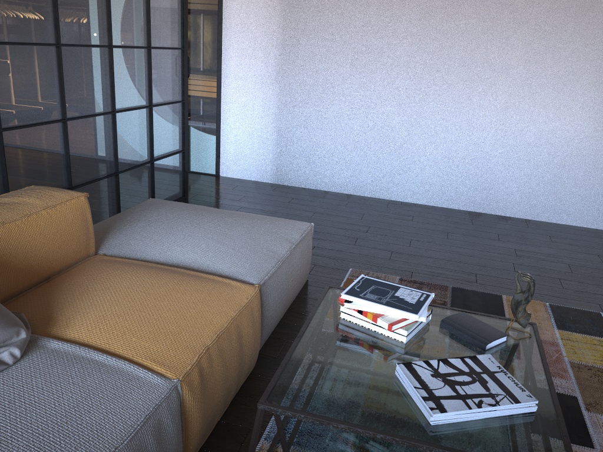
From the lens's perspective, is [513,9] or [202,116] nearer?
[513,9]

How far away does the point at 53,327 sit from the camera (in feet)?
5.27

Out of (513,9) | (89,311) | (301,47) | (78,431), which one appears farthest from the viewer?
(301,47)

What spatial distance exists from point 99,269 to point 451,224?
2.95 metres

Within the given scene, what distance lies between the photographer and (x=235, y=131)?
4.99 metres

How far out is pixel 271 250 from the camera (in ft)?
8.00

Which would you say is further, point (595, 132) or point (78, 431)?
point (595, 132)

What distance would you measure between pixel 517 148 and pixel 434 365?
3363mm

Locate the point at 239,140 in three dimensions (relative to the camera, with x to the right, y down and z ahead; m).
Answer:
(-0.59, -0.85, 5.01)

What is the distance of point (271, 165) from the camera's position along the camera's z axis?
4997 millimetres

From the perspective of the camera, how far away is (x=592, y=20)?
3931 mm

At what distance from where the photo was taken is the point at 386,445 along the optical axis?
4.96 ft

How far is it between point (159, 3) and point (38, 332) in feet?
8.50

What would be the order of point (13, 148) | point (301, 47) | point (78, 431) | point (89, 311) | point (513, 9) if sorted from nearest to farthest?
point (78, 431)
point (89, 311)
point (13, 148)
point (513, 9)
point (301, 47)

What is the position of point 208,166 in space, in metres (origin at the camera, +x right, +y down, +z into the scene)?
(-0.93, -0.62, 5.21)

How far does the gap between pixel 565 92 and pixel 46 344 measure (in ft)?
13.4

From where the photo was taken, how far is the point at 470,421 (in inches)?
51.9

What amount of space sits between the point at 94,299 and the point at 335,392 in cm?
90

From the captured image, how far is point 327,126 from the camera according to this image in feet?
15.5

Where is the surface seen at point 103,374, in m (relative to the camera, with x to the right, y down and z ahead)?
(-0.53, 0.39, 1.41)

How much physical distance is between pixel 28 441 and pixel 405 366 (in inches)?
37.6

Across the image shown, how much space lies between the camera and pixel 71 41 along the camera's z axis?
272 cm

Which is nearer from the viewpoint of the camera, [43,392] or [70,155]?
[43,392]
